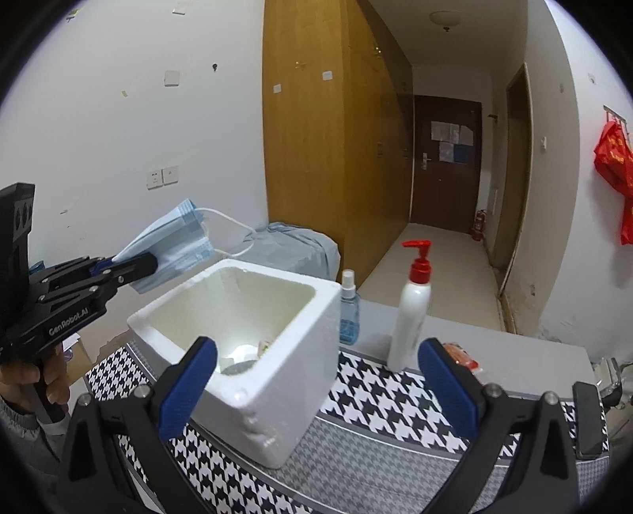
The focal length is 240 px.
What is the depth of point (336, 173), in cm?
131.4
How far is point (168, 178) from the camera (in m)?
0.968
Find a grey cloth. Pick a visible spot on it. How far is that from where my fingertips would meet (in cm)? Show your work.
Where the fingertips would meet: at (319, 335), depth ≈ 12.9 cm
Grey cloth: at (284, 247), depth ≈ 139.7 cm
Forward = object depth − fingertip depth = 139.7 − 12.9 = 126.8 cm
Right of the fingertips ≈ -18.9 cm
Down from the fingertips ≈ -16.2 cm
Total distance = √(forward² + right² + down²) = √(126.8² + (-18.9)² + (-16.2)²) = 129.2 cm
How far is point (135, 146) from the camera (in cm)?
75.5
